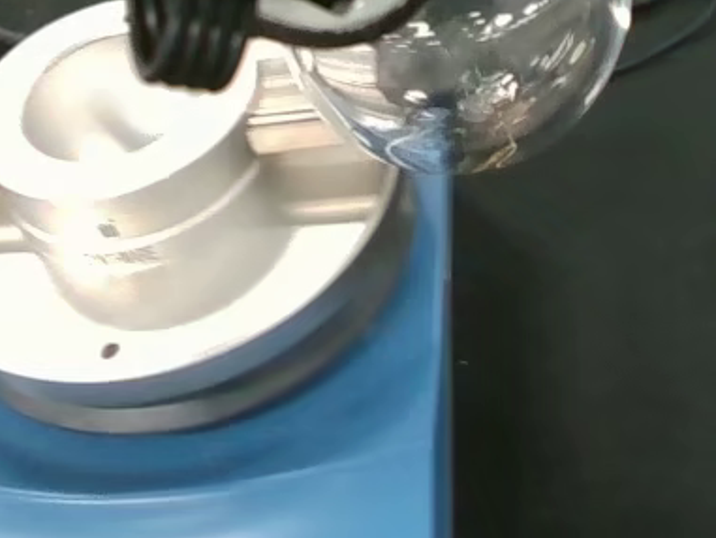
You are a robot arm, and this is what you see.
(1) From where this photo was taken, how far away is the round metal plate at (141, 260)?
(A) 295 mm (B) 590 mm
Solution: (A) 295 mm
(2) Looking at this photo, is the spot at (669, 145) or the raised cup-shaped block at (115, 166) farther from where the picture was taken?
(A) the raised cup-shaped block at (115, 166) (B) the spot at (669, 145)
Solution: (B) the spot at (669, 145)
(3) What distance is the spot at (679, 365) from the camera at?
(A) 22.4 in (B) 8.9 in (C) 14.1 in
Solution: (C) 14.1 in
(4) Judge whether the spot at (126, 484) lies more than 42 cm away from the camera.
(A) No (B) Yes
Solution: (A) No
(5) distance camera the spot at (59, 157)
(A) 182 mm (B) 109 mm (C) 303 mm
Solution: (C) 303 mm
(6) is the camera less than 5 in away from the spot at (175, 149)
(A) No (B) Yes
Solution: (A) No
